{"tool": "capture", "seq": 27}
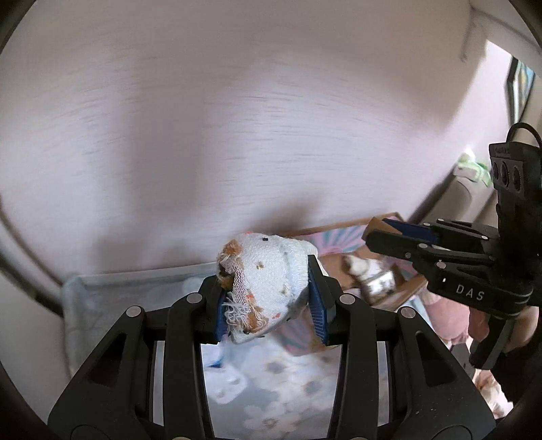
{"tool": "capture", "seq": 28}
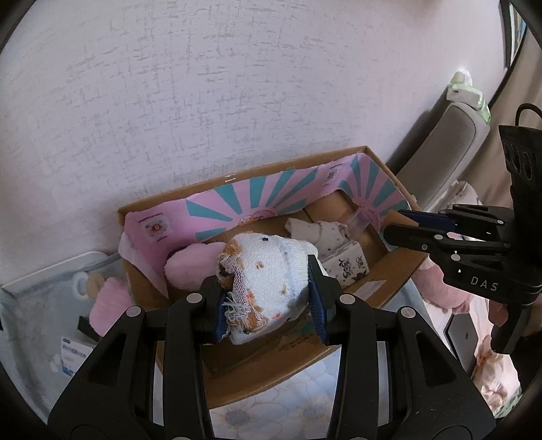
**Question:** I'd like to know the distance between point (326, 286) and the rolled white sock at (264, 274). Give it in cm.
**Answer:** About 3.0 cm

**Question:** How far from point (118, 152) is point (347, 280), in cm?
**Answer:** About 28.4 cm

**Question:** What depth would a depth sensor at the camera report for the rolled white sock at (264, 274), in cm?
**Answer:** About 9.7 cm

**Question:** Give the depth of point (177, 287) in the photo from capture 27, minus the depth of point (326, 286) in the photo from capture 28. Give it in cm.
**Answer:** 21.7 cm

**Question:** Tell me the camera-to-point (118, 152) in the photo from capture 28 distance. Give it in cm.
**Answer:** About 12.9 cm

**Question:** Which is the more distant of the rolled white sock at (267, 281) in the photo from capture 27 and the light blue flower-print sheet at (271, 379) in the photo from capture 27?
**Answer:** The light blue flower-print sheet

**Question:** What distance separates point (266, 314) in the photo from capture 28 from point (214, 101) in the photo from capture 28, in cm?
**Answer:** About 15.4 cm

